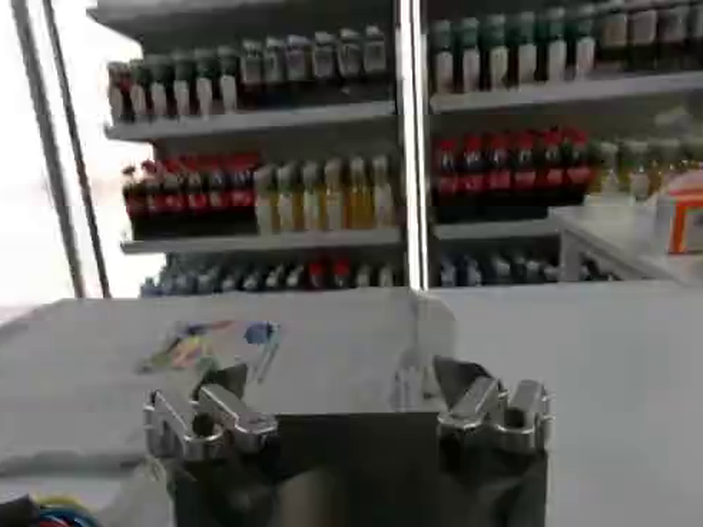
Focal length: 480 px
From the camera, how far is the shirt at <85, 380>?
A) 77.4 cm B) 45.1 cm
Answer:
B
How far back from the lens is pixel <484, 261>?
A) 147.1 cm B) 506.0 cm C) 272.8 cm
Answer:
A
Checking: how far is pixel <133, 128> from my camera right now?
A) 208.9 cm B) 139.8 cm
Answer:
B
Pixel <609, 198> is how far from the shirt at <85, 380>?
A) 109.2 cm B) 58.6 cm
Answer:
A
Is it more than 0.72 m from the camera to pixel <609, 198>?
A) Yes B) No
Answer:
A
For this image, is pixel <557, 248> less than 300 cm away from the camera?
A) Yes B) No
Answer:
A
